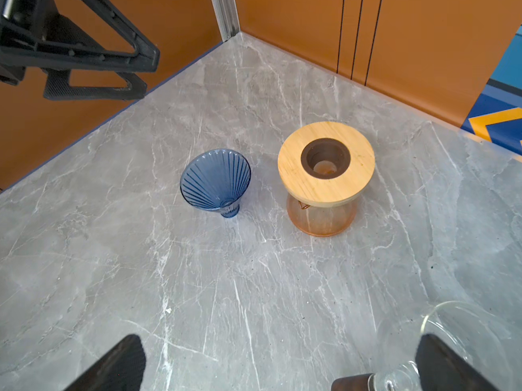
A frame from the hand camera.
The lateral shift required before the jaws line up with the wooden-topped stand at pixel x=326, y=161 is 0.060 m right.
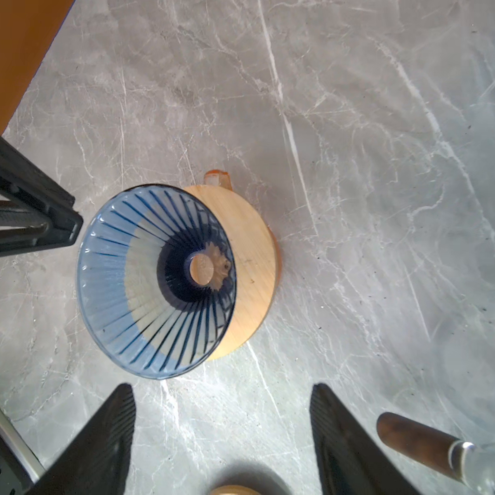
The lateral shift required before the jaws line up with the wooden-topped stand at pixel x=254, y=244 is 0.021 m right.
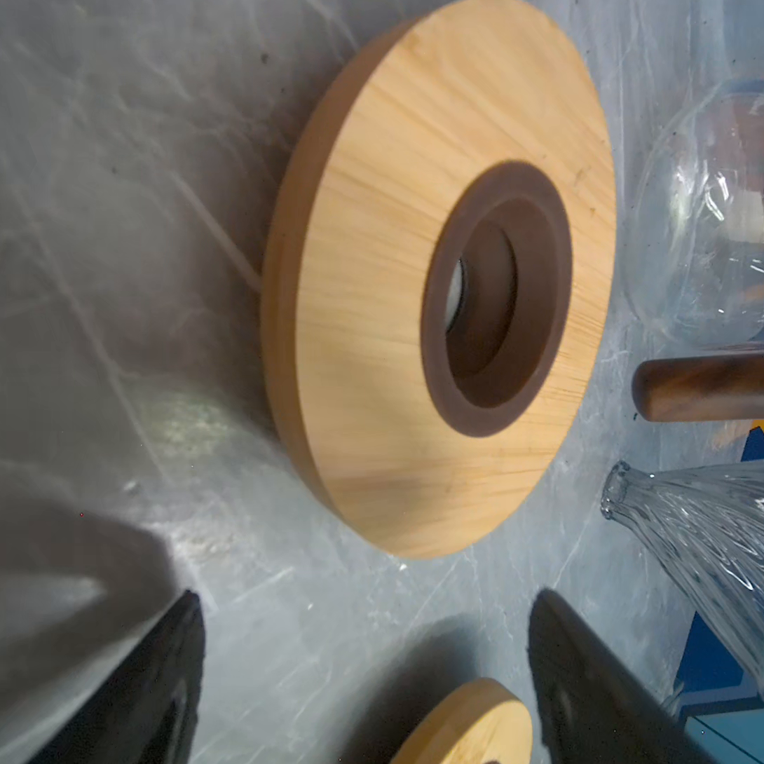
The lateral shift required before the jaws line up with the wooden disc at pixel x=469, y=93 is 0.021 m right.
